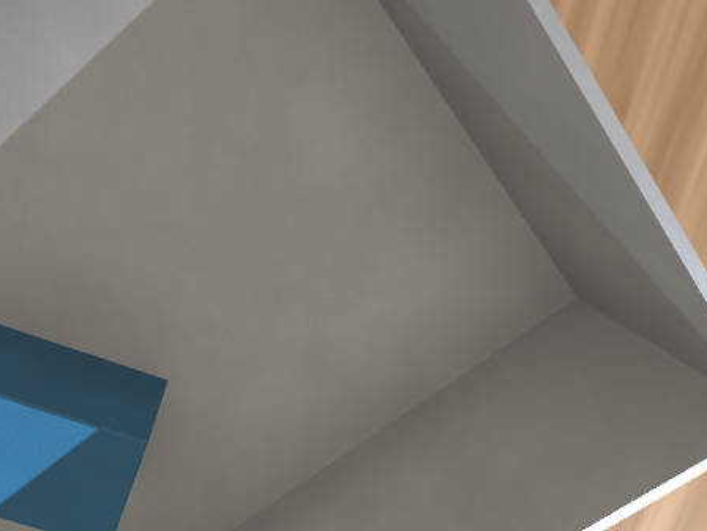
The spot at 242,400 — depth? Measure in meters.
Somewhere near 0.189 m.
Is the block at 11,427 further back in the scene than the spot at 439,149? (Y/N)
N
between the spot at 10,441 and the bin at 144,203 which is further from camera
I'd go with the bin at 144,203.
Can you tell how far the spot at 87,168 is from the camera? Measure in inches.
Close to 6.3 in.
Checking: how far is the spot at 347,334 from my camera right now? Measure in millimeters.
About 189 mm.
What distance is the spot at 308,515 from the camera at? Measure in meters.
About 0.185 m from the camera.
